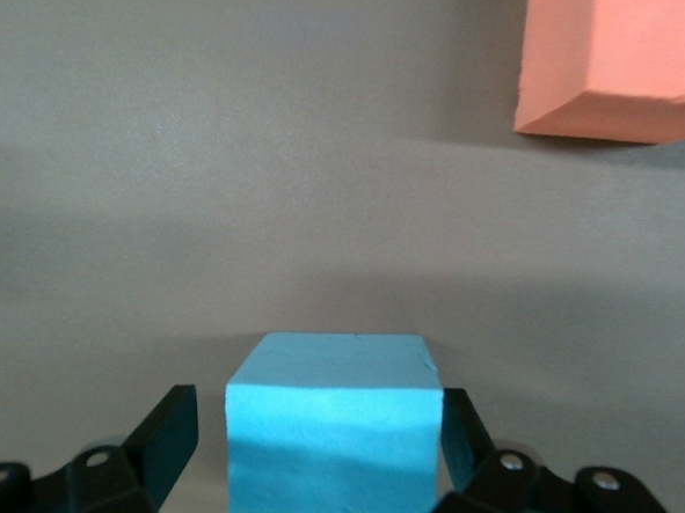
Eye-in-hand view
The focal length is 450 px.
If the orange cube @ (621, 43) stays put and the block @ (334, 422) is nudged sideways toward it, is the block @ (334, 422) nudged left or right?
right
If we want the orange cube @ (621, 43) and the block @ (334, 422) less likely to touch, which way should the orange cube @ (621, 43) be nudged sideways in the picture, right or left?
right
